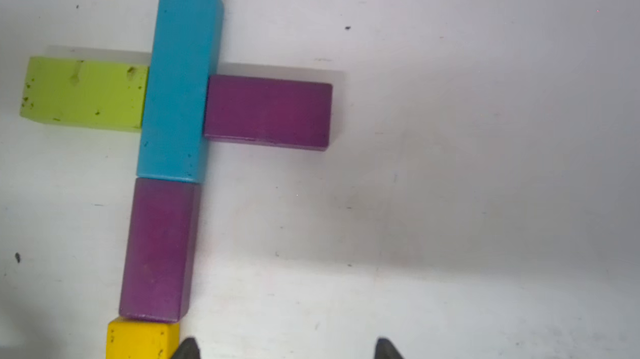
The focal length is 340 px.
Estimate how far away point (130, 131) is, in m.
0.173
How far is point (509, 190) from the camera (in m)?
0.165
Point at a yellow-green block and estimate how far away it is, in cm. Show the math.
Position in the image: (76, 93)
Endpoints: (24, 87), (144, 99)
Size in pixels = sqrt((144 - 24)^2 + (99 - 87)^2) = 121 px
Actual size: about 5.9 cm
Distance = focal length * actual size / size in pixels = 340 * 5.9 / 121 = 16.6 cm
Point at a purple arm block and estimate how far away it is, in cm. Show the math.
Position in the image: (258, 110)
Endpoints: (206, 107), (330, 117)
Size in pixels = sqrt((330 - 206)^2 + (117 - 107)^2) = 124 px
Actual size: about 5.8 cm
Distance = focal length * actual size / size in pixels = 340 * 5.8 / 124 = 15.9 cm
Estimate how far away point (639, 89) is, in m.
0.168
